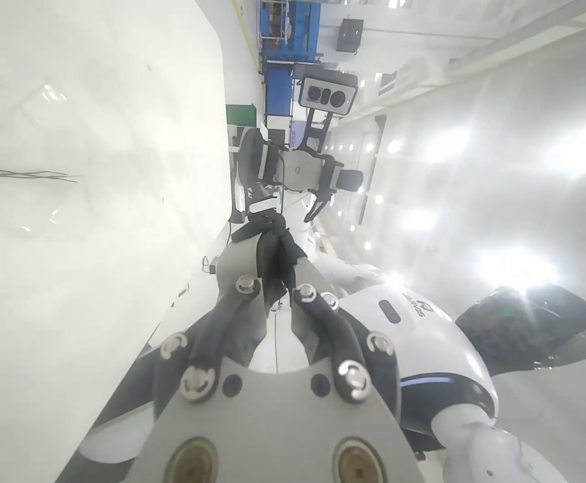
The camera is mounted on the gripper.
The z-distance from the camera to the point at 187,98 is 17.9in.
Comparing how far the point at 463,22 and the point at 161,70 are from the camera, the farther is the point at 463,22.
The point at 91,269 has a depth from the camera of 9.7in.
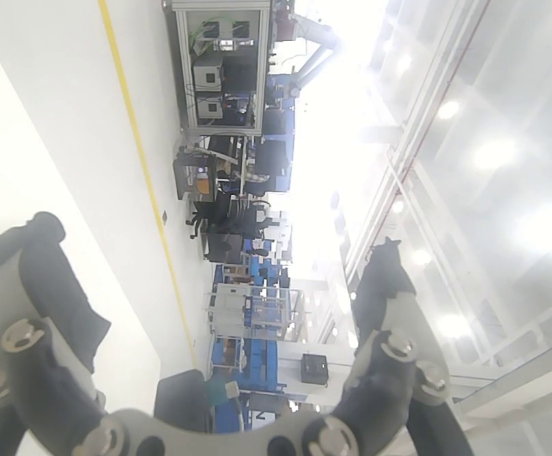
The z-distance from the camera to the point at 346,209 is 278.2in.
Comparing how far the point at 198,184 and the point at 123,422 are from the camera, the farther is the point at 198,184.
The point at 15,63 has a depth from the camera of 40.7in.
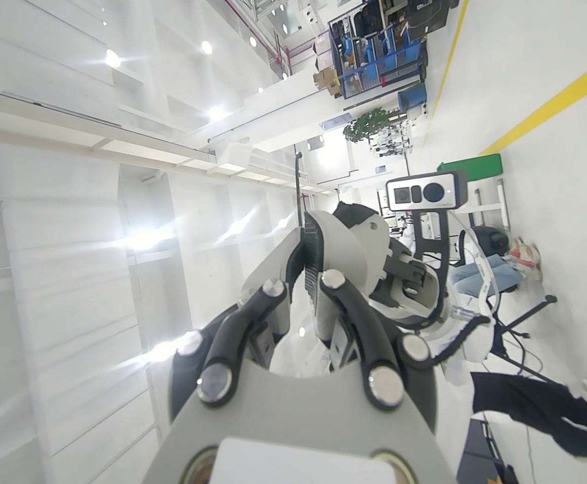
The z-distance from the camera to the point at 493,215 is 88.5in.
Comparing how far the point at 562,295 and the point at 211,164 are from the camera, the farther is the point at 211,164.
The point at 62,132 has a depth from the camera of 121.5in.
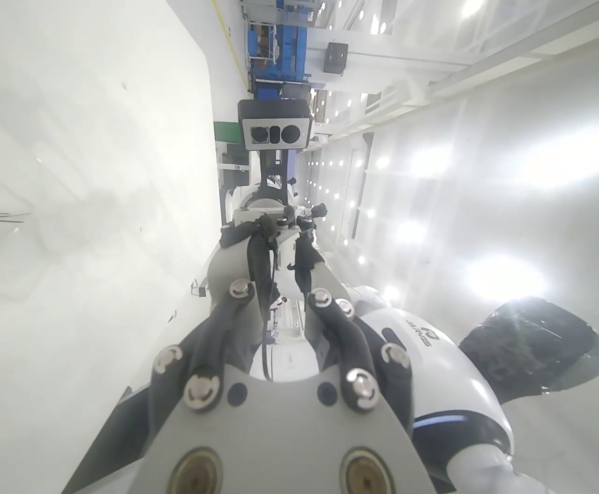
The z-distance from the camera to the point at 531,253 is 118.9in.
Comparing how far the point at 116,120 and the point at 332,67 are from the camera, the farther is the point at 332,67.
The point at 412,149 has a depth from the camera of 183.2in.
